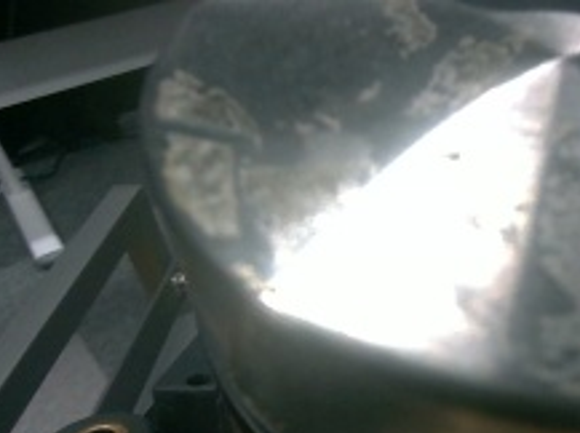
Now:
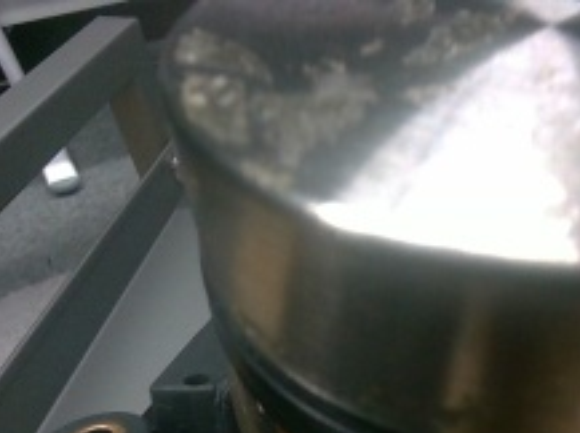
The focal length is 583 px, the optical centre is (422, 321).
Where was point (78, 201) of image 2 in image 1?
[66, 272]
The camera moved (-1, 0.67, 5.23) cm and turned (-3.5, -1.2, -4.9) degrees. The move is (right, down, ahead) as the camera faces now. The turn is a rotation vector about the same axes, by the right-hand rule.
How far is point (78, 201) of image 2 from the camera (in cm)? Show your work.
Same point in image 1: (66, 272)
Lens distortion: small
Corrected for the turn = (66, 272) rotated by (3.5, 1.2, 4.9) degrees = (87, 207)
Disparity in x = 87 - 78 = 9 px, too small to triangulate
Depth by eye: about 144.7 cm
